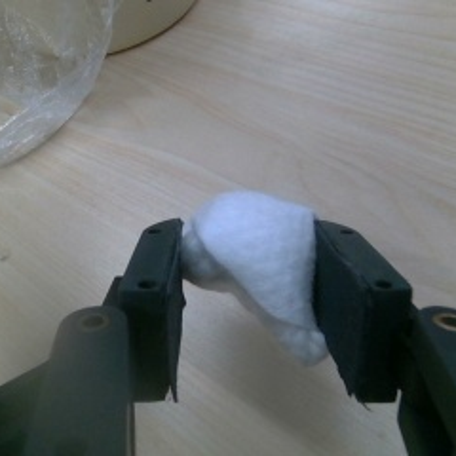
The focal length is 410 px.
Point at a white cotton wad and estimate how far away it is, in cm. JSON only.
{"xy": [263, 257], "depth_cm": 8.6}
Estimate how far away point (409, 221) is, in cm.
15.2
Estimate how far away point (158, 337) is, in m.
0.073
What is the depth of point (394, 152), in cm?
17.0
